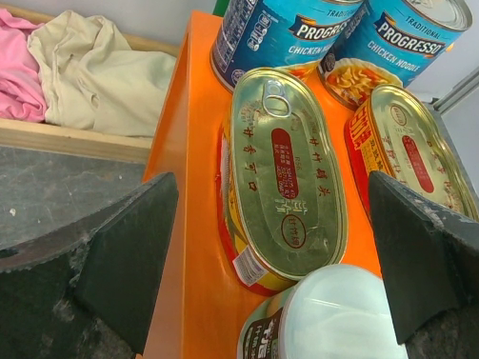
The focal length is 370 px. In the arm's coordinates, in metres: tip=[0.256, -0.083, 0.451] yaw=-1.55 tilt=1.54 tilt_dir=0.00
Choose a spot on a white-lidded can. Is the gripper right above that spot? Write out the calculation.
White-lidded can: at (332, 315)
Going straight down, the gripper lands at: (208, 252)
Error right in the picture ≈ 0.039 m
Error up in the picture ≈ -0.044 m
Picture right, in the arm's axes = (cos(yaw), sin(yaw)) = (cos(-1.55), sin(-1.55)) = (0.021, -1.000)
Picture up, in the arm's axes = (-sin(yaw), cos(yaw)) = (1.000, 0.021)
Move = error right × picture right + error up × picture up = 0.039 × (0.021, -1.000) + (-0.044) × (1.000, 0.021) = (-0.043, -0.040) m
Target = tip + move = (0.256, -0.083) + (-0.043, -0.040) = (0.213, -0.123) m
Distance to move = √((-0.043)² + (-0.040)²) = 0.059 m
Lined up (within 0.02 m)? 0.059 ≥ 0.02, so no
